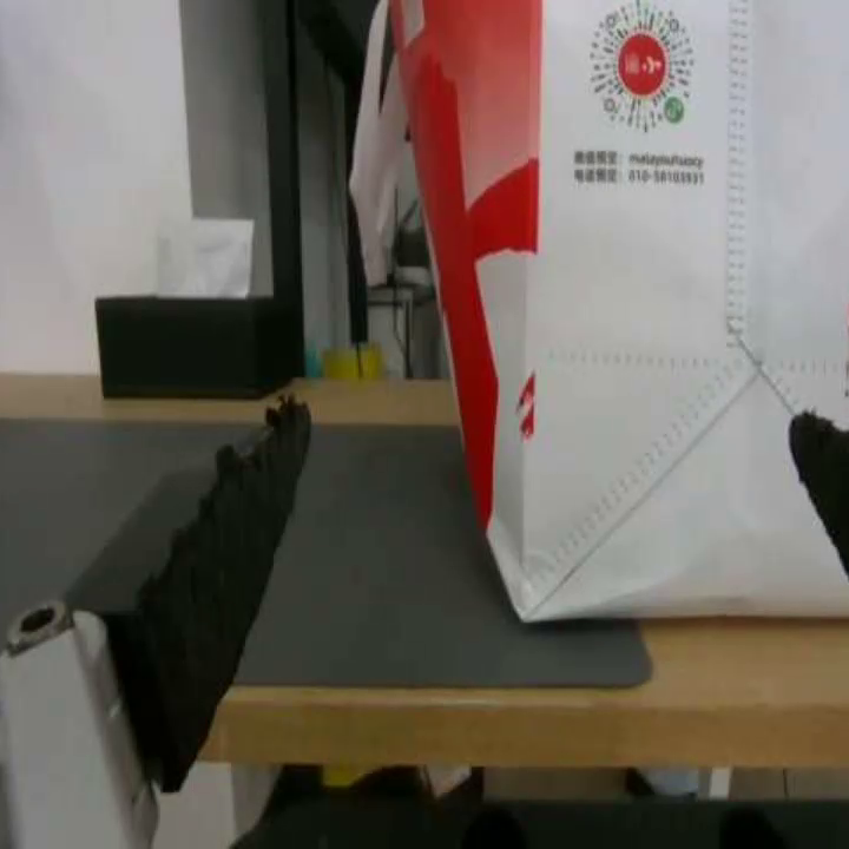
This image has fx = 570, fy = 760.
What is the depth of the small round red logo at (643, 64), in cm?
24.9
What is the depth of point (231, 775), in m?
0.29
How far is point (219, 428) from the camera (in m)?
0.59
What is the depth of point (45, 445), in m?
0.51
